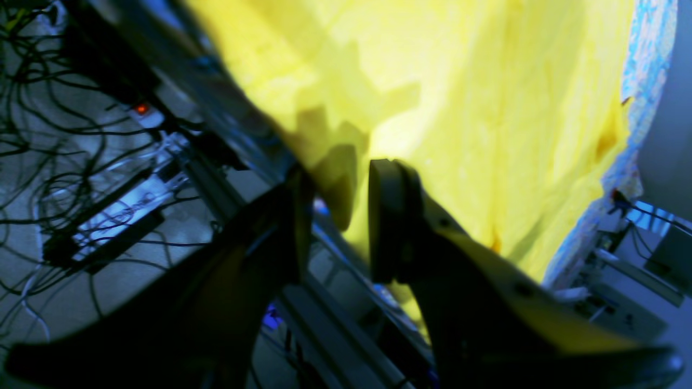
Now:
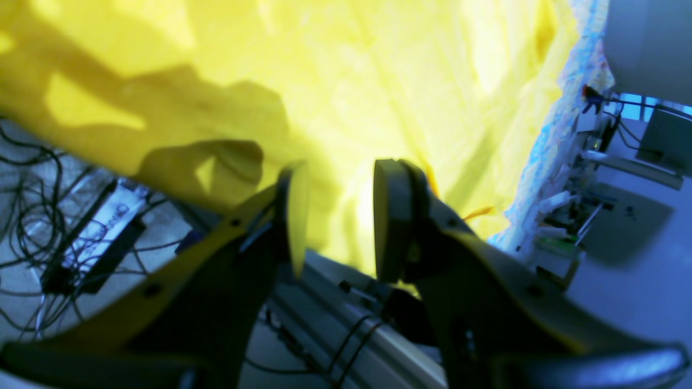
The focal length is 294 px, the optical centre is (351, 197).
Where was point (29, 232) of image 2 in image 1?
[49, 197]
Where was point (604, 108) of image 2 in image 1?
[628, 214]
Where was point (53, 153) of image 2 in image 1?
[101, 129]
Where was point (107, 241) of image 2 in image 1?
[124, 224]
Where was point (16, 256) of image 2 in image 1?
[29, 216]
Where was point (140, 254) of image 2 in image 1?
[147, 245]
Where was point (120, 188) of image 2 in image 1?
[154, 176]
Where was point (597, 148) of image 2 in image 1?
[606, 248]
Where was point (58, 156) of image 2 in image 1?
[106, 133]
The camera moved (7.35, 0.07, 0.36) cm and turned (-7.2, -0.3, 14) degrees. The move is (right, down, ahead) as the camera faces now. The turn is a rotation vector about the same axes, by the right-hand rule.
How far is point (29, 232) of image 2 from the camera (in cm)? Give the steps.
Match in image 1: (49, 197)
Lens distortion: too large to triangulate
Depth by eye ~ 64.9 cm
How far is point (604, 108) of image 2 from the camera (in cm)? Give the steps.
Match in image 1: (628, 214)
Lens distortion: small
With the camera's turn undone = (628, 214) rotated by (7.2, 0.3, -14) degrees = (626, 108)
Parallax in x = 626 - 604 = 22 px
Pixels from centre = 626 - 351 = 275 px
Depth = (focal length * move right - pixels from centre * move ahead) / parallax = (294 * 7.35 - 275 * 0.36) / 22 = (2160.9 - 99) / 22 = 2061.9 / 22 = 93.7 cm
